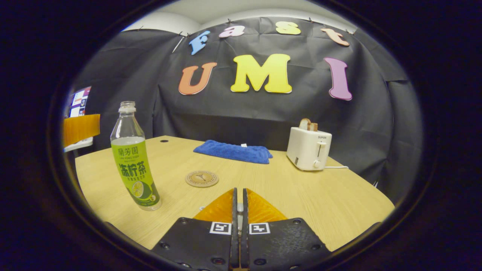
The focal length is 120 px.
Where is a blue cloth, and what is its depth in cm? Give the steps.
Location: (251, 153)
Edge pixels: (197, 147), (272, 156)
Apparent size = √((272 - 197)² + (156 - 147)²) = 76 px
Physical size ≈ 36.5 cm
Depth = focal length · physical size / apparent size = 120 · 36.5 / 76 = 57.6 cm
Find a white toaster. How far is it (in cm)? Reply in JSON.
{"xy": [310, 142], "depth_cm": 36.5}
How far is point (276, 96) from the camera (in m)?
0.592
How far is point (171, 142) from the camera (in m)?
0.641
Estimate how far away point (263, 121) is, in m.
0.627
